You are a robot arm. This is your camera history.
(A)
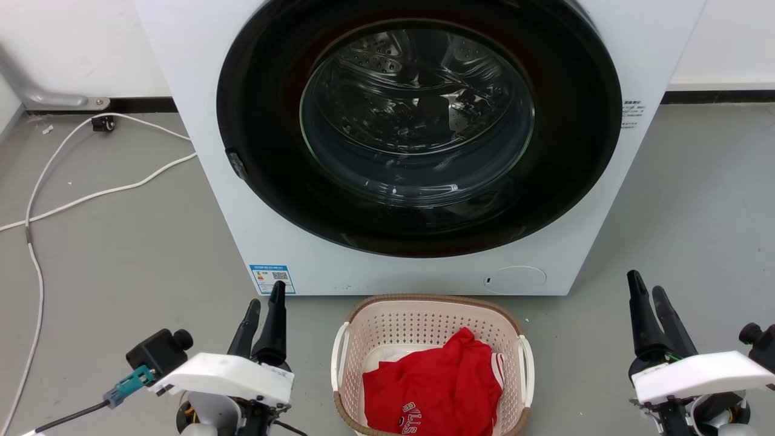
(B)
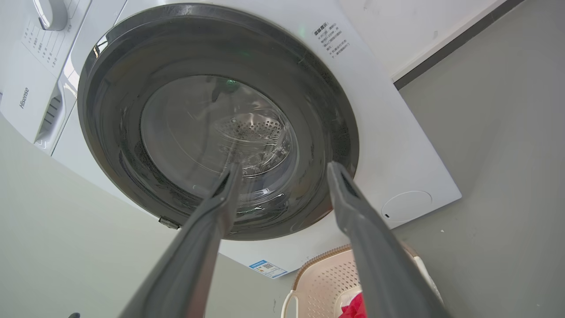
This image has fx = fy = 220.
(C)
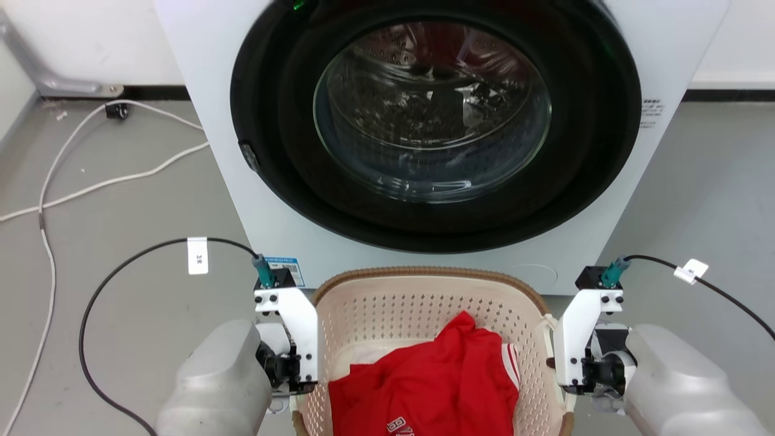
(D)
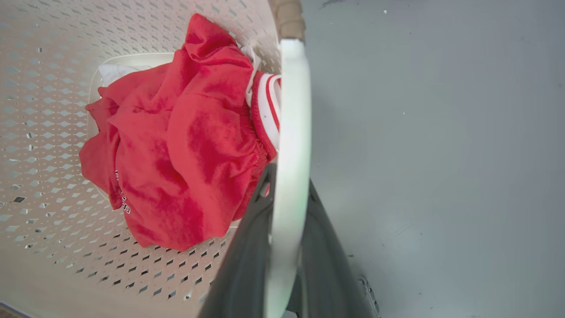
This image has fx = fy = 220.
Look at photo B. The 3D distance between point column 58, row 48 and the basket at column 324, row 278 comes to 27.8 inches.
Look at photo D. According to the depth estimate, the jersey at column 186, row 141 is 6.3 inches from the camera.
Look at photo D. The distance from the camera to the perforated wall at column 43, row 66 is 8.3 inches.
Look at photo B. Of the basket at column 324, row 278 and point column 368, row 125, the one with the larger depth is the basket at column 324, row 278.
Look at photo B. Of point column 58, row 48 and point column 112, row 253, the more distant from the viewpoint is point column 112, row 253.
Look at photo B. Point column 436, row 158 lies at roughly 16.9 inches from the camera.
